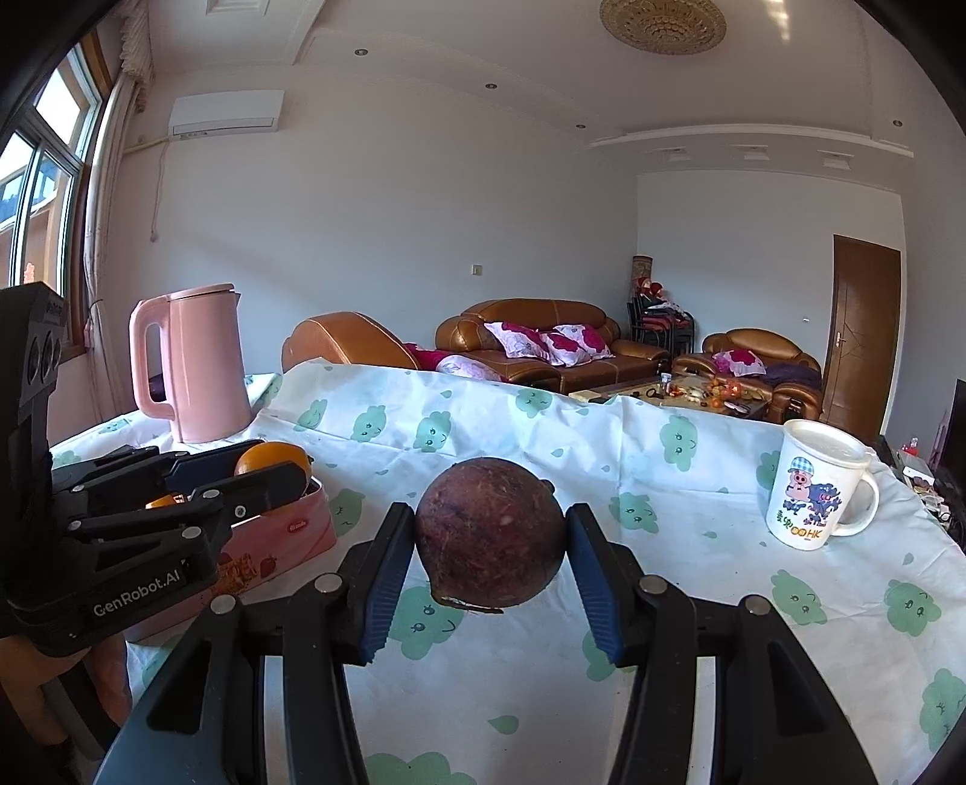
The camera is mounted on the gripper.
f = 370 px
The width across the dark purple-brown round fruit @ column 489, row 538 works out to 4.5 centimetres.
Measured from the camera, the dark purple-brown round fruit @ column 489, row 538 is 9.5 centimetres away.
